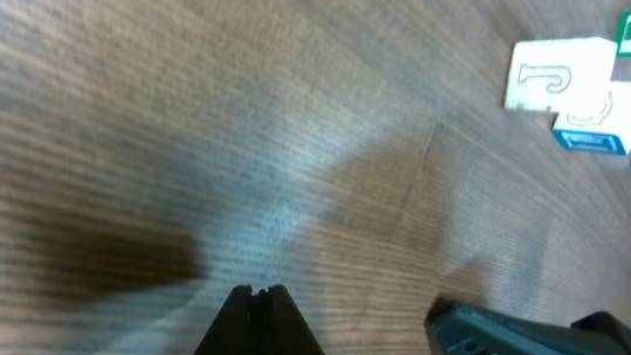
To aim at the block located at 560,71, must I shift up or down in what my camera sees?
up
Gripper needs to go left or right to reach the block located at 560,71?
right
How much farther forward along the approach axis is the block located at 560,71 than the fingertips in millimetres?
90
